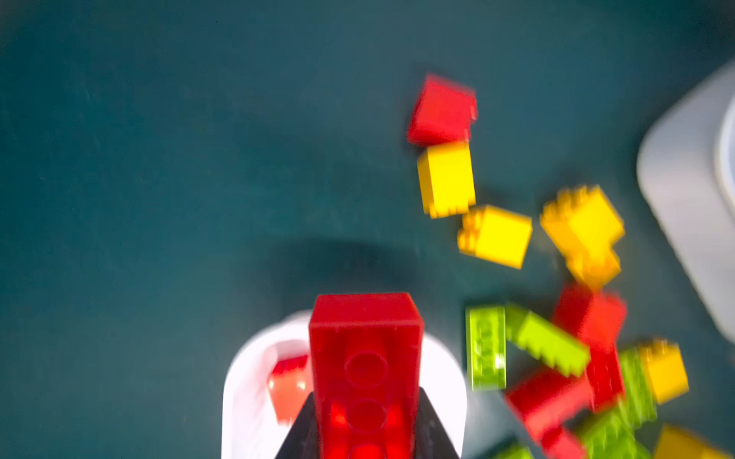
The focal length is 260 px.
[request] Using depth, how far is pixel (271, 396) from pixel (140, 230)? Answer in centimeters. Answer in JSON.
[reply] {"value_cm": 16.9}
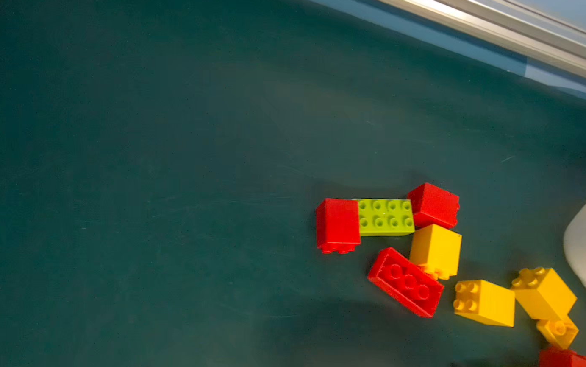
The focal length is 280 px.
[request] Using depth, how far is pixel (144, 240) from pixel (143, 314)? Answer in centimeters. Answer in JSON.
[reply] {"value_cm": 5.6}
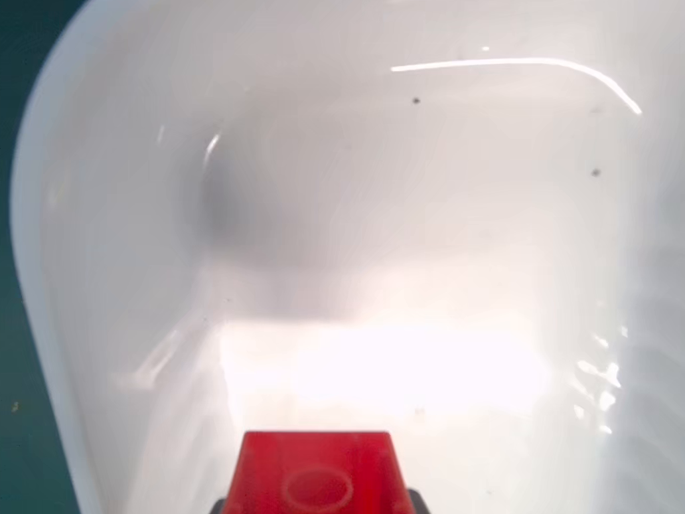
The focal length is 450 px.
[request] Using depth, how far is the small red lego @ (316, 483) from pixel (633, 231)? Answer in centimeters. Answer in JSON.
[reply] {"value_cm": 11.5}
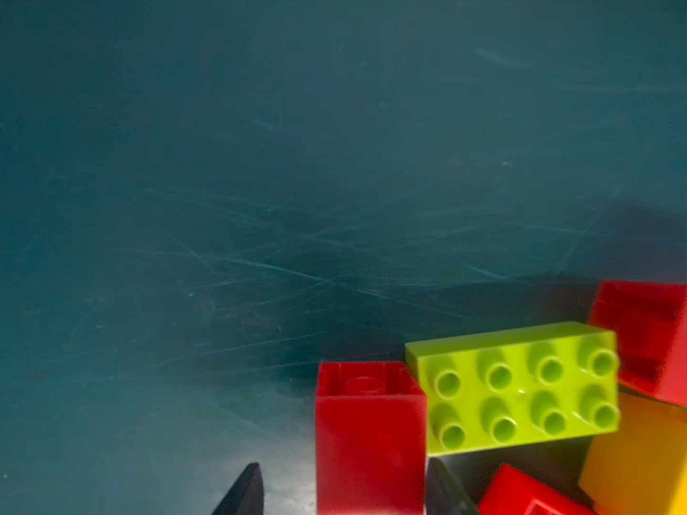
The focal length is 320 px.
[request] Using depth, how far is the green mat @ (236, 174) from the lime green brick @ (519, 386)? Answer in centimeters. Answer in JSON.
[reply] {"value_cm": 11.5}
